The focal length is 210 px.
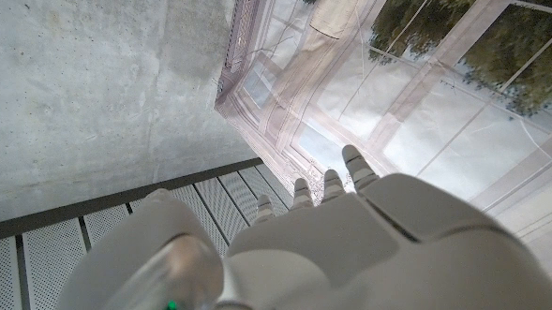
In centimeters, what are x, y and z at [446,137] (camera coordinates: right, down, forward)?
(29.3, -2.8, 37.5)

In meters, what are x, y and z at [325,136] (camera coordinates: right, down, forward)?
(0.128, -0.045, 0.552)

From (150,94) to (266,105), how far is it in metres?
0.595

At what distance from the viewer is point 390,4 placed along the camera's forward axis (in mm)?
464

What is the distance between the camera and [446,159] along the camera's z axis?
378mm

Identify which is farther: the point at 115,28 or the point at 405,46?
the point at 115,28

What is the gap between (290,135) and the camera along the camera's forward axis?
636mm

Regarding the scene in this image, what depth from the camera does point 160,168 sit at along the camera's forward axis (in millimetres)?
1249

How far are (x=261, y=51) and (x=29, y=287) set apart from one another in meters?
1.274

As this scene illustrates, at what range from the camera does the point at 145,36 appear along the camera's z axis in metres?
0.772

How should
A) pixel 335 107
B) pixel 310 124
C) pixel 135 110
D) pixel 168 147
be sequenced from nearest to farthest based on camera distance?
pixel 335 107 → pixel 310 124 → pixel 135 110 → pixel 168 147

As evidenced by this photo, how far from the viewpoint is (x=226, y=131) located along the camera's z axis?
1426 millimetres

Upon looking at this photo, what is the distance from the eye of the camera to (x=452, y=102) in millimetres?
370

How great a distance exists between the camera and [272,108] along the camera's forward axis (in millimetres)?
673

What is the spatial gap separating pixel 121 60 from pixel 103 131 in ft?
1.040

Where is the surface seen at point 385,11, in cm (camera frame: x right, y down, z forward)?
(23.7, -28.7, 47.0)

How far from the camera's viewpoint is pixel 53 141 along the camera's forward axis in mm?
789

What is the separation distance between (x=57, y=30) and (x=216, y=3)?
21.48 inches

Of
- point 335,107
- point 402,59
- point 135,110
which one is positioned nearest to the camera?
point 402,59

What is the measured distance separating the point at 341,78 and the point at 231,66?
56.2cm

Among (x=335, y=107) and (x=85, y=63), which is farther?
(x=85, y=63)

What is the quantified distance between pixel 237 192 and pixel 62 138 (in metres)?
0.999

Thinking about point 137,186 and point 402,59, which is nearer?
point 402,59
